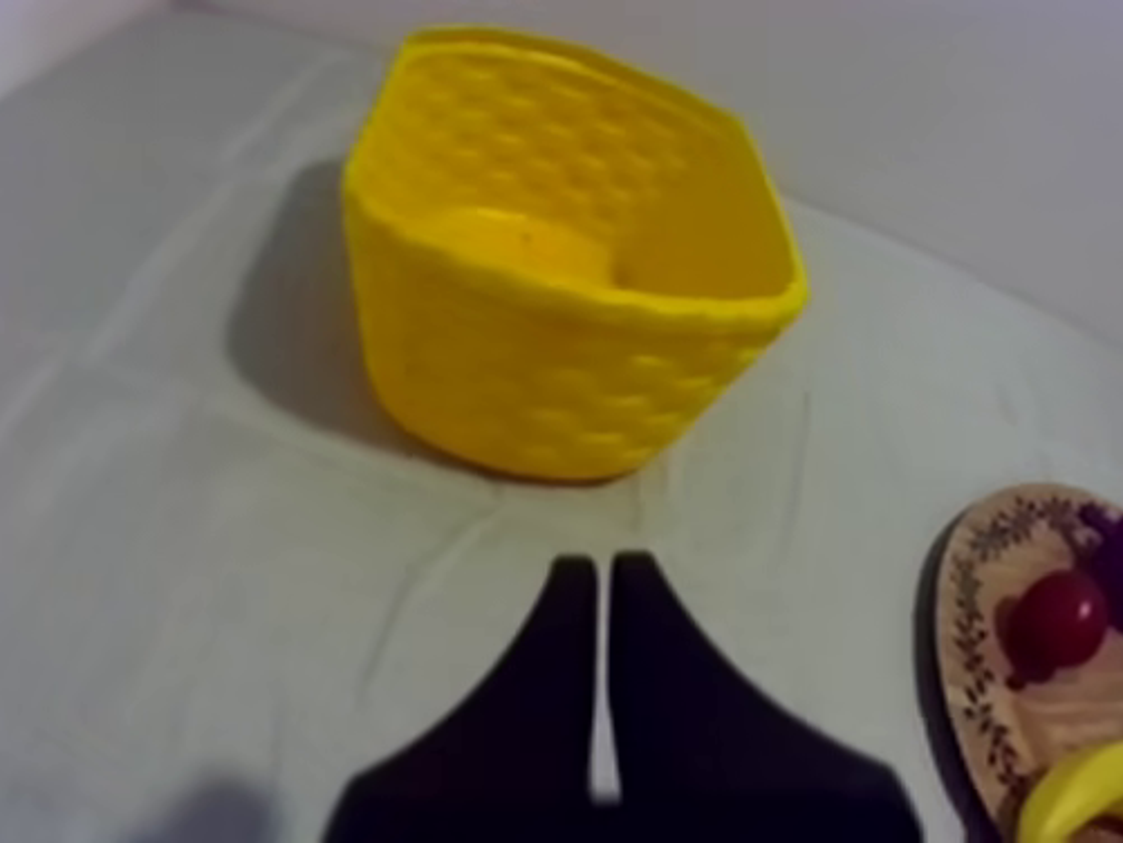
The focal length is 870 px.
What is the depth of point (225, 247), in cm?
44.9
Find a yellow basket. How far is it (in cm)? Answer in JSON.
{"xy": [588, 249], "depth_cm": 52.7}
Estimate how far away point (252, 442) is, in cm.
36.0
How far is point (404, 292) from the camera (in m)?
0.31
